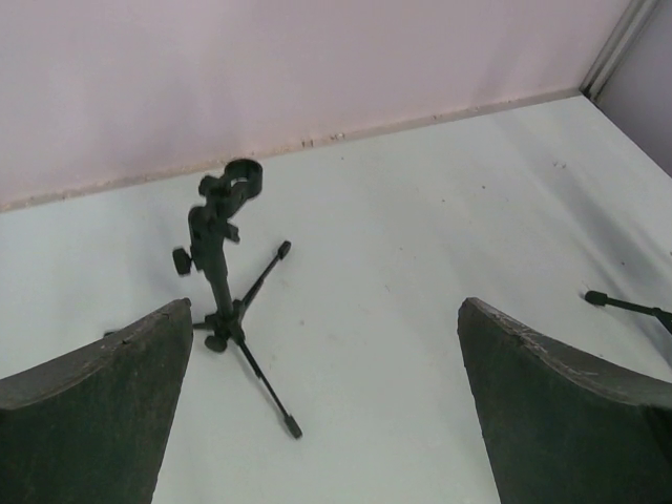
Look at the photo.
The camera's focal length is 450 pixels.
- point [524, 476] range from camera: 100 millimeters
- point-to-point distance point [655, 100]–point [524, 476]: 813 millimeters
- distance between point [198, 314] and point [179, 415]: 104 millimeters
- measured depth of point [379, 174]: 612 millimeters
- Euclidean point [379, 174]–point [109, 355]: 542 millimeters
- point [198, 314] depth estimate: 472 millimeters
- point [655, 100] z-depth: 707 millimeters
